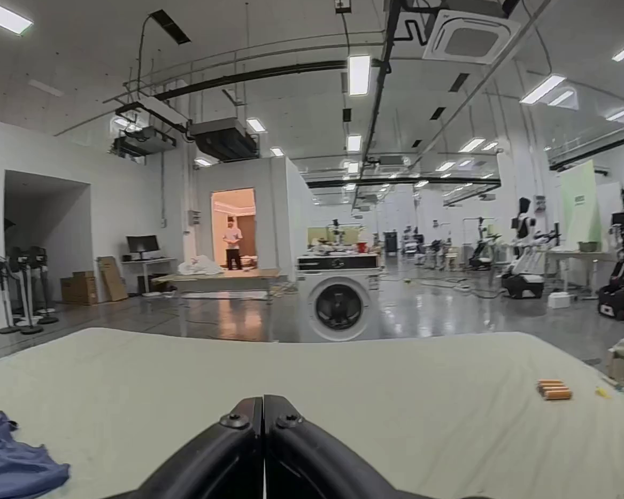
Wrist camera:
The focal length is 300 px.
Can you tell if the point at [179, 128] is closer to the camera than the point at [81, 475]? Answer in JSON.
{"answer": false}
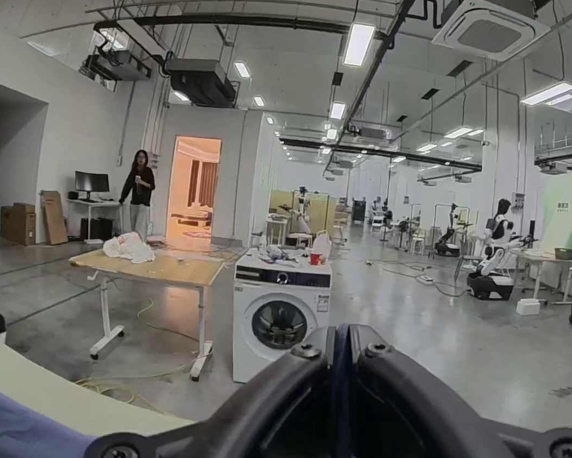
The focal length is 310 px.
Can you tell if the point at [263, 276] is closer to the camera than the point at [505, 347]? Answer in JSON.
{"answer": true}
